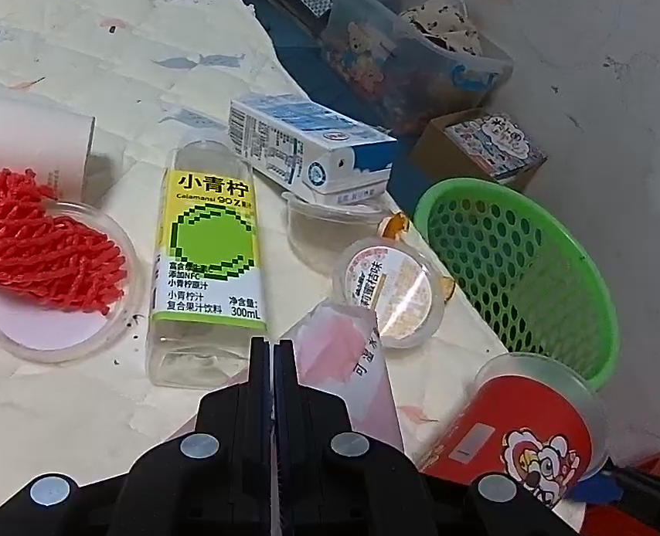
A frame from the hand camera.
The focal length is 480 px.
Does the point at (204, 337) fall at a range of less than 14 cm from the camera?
No.
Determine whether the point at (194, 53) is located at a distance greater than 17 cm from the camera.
Yes.
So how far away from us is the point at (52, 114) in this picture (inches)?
8.7 in.
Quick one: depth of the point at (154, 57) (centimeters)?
38.8 cm.
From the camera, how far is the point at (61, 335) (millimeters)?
207 mm.
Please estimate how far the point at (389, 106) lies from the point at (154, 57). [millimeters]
738 mm.
